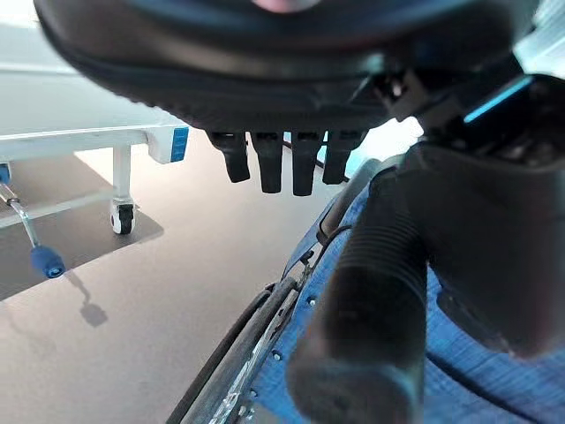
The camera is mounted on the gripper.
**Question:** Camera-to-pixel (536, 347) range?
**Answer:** The estimated depth of pixel (536, 347) from the camera is 5.2 cm.

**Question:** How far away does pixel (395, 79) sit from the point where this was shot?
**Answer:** From the look of it, pixel (395, 79) is 5.2 cm from the camera.

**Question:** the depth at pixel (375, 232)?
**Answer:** Pixel (375, 232) sits 6.5 cm from the camera.

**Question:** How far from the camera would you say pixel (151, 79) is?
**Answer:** Pixel (151, 79) appears at a camera distance of 5.6 cm.

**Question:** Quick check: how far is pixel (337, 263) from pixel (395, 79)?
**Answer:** From pixel (337, 263) to pixel (395, 79) it is 4.0 cm.

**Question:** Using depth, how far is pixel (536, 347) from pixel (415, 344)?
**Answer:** As the crow flies, pixel (536, 347) to pixel (415, 344) is 2.8 cm.

